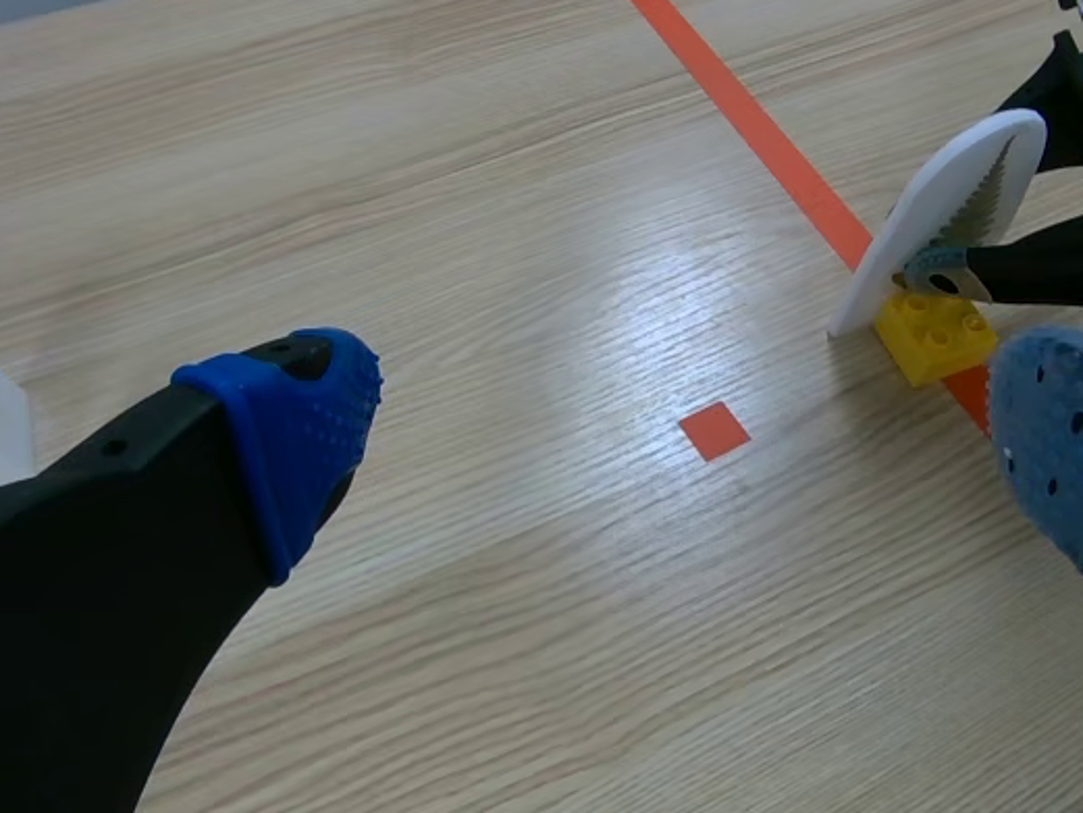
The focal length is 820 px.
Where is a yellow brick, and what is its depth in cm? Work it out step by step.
Pixel: (938, 335)
Edge pixels: (909, 293), (961, 371)
Apparent size = √((961 - 909)² + (371 - 293)²) = 94 px
Physical size ≈ 3.6 cm
Distance = focal length · physical size / apparent size = 820 · 3.6 / 94 = 31.4 cm
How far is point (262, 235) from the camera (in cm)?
35.9
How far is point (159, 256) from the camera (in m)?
0.352
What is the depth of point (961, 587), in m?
0.273
